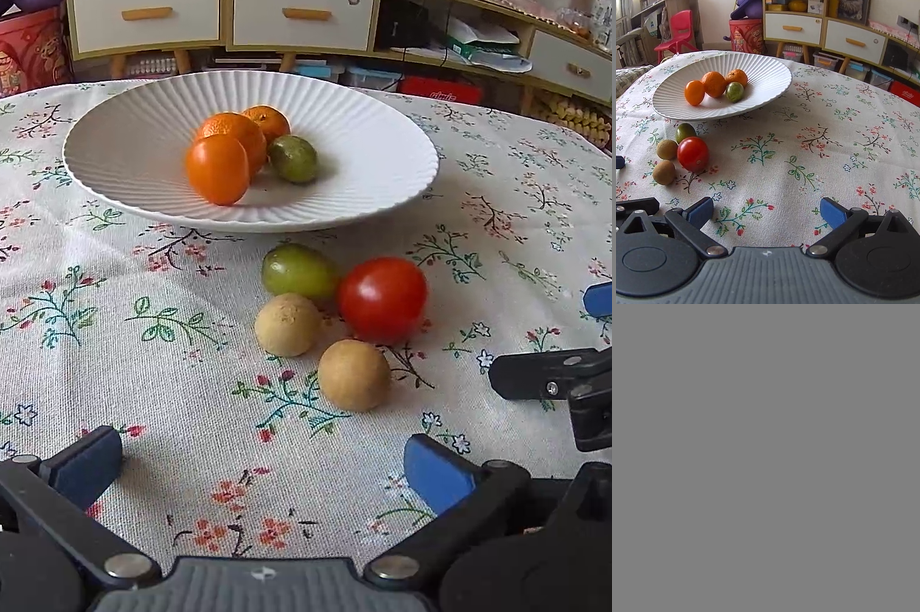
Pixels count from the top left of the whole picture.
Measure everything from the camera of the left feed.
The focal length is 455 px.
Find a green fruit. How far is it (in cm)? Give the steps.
Pixel: (294, 158)
Opposite edges: (268, 159), (318, 159)
Apparent size = 318 - 268 = 50 px
Real size ≈ 2.9 cm
Depth = focal length * real size / apparent size = 455 * 2.9 / 50 = 26.4 cm
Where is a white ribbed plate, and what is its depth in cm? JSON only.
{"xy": [131, 158], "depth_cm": 24.0}
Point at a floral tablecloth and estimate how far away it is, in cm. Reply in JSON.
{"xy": [34, 309], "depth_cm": 18.8}
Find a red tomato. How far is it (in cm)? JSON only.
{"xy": [382, 299], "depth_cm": 17.3}
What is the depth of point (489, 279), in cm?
22.0
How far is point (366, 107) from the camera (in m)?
0.282
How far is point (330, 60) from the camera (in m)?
1.097
